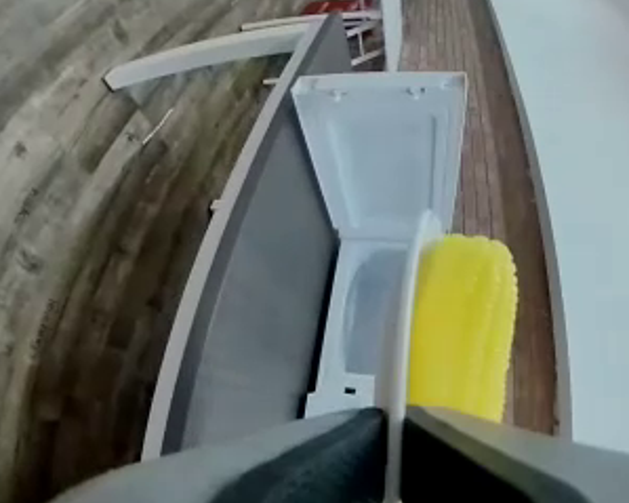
Question: Locate the corn and estimate the distance from the camera (centimeters).
Answer: (461, 329), 12.7 cm

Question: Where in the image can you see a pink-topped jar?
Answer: Not visible

Question: What's the camera depth reading for the spot at pixel (158, 398)?
Answer: 31.7 cm

